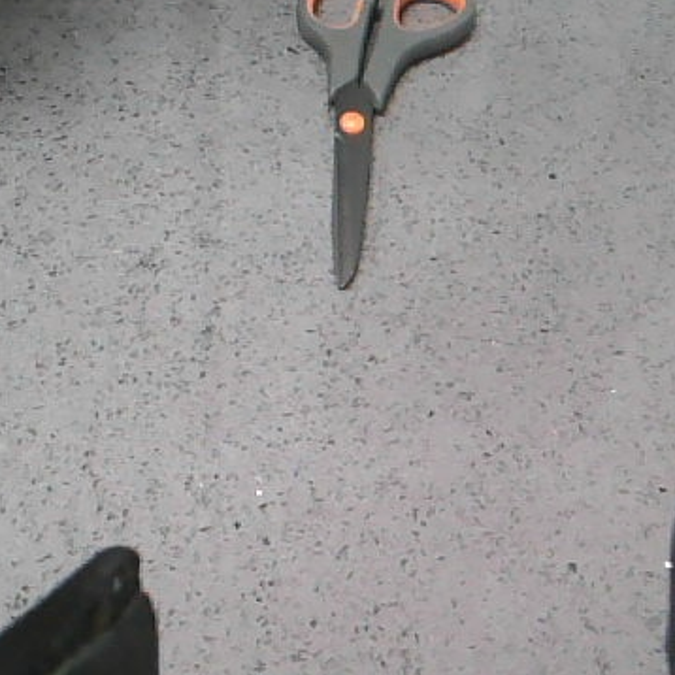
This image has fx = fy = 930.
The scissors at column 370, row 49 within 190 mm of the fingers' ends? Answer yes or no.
no
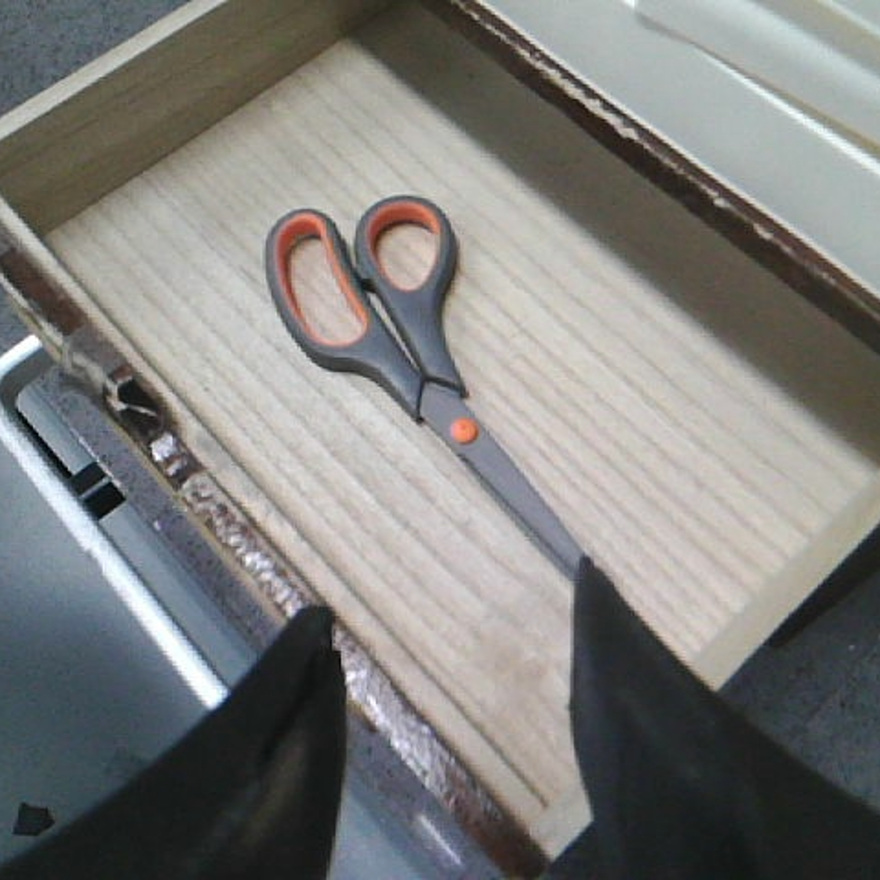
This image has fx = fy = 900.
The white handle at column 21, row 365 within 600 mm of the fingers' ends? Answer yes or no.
yes
